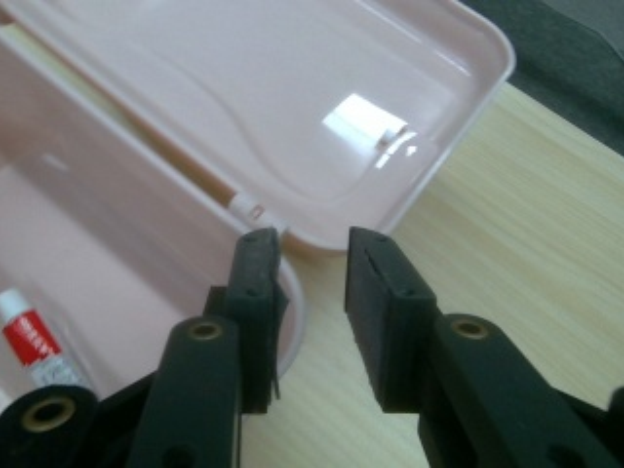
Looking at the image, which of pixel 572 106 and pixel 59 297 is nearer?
pixel 59 297

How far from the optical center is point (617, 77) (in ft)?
4.06

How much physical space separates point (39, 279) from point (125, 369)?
76mm

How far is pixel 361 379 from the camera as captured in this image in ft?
0.83

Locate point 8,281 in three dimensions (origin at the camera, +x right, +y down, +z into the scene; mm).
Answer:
(-181, 29, 236)

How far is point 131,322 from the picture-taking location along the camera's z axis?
241 mm

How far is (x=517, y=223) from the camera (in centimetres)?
30.3

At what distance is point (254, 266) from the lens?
80 millimetres

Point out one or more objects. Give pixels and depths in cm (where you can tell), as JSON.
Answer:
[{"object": "lid", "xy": [250, 88]}, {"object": "red label", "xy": [36, 346], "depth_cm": 21.4}]

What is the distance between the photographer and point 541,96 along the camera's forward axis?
1172mm

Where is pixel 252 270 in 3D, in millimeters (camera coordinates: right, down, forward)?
(-11, 7, 78)

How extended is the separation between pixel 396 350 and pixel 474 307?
0.734 ft

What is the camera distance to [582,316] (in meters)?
0.29

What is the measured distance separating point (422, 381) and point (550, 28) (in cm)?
148.9

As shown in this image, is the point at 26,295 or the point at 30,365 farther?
the point at 26,295

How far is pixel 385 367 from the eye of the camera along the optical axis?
2.96 inches

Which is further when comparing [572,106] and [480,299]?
[572,106]

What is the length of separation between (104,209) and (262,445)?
17.1 cm
